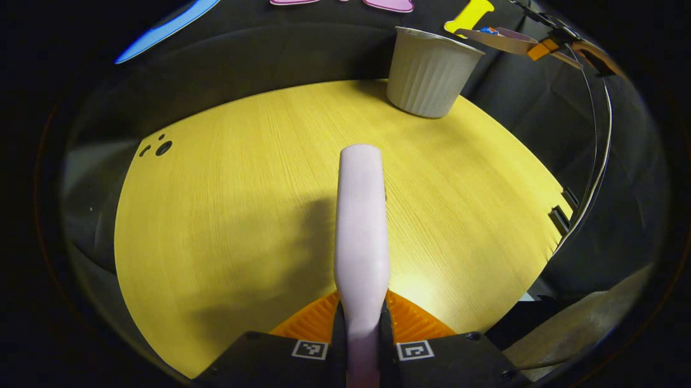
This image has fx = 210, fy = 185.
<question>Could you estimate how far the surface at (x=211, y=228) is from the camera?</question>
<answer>0.229 m</answer>
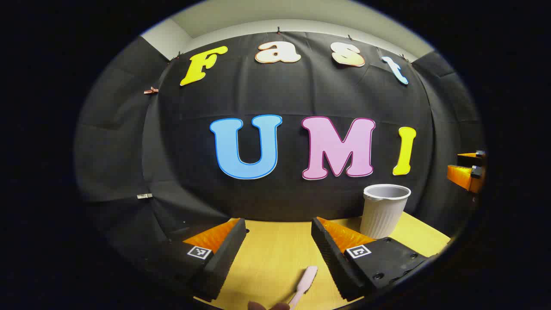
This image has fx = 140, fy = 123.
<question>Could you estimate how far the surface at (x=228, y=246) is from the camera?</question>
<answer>0.081 m</answer>
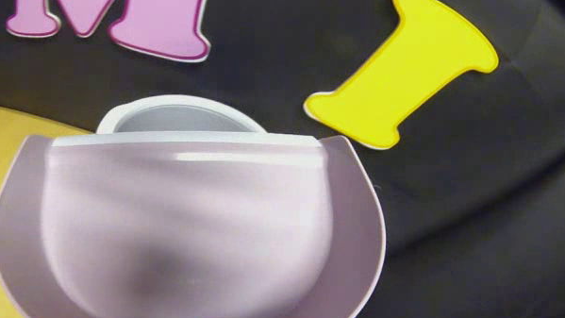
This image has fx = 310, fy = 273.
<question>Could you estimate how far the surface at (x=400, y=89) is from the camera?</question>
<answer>0.383 m</answer>
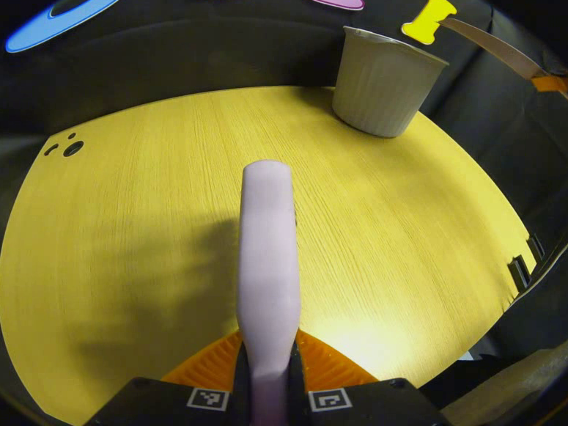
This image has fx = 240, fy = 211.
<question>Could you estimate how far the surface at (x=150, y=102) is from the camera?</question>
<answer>0.405 m</answer>
